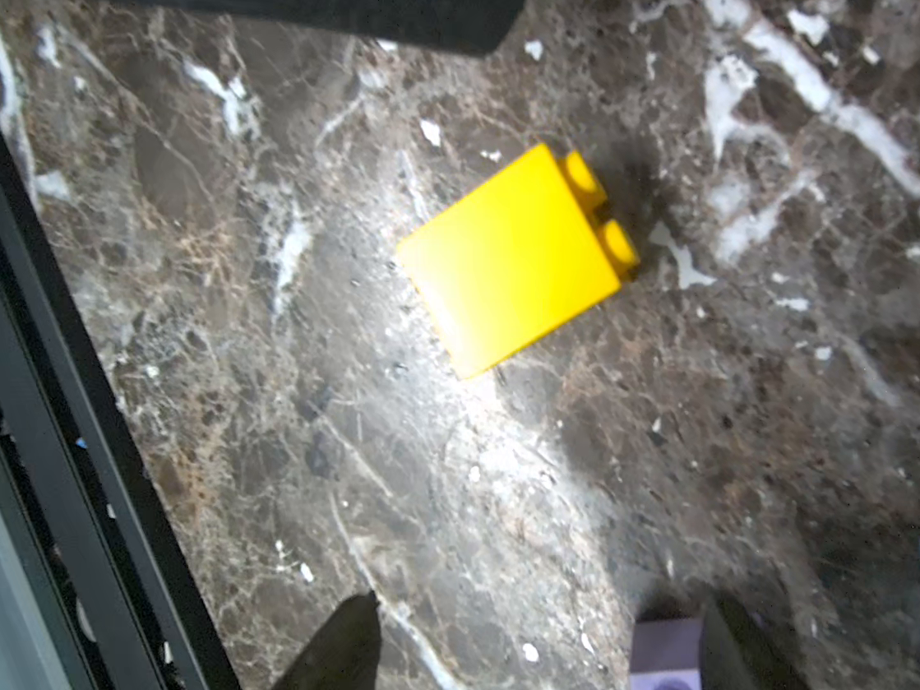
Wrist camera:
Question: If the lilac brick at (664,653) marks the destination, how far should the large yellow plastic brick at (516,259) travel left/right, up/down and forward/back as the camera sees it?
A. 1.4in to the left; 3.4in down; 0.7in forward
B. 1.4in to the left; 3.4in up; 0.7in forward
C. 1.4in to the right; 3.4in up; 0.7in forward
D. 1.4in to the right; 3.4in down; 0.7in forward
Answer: D

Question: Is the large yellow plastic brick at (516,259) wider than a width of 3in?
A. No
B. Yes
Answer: A

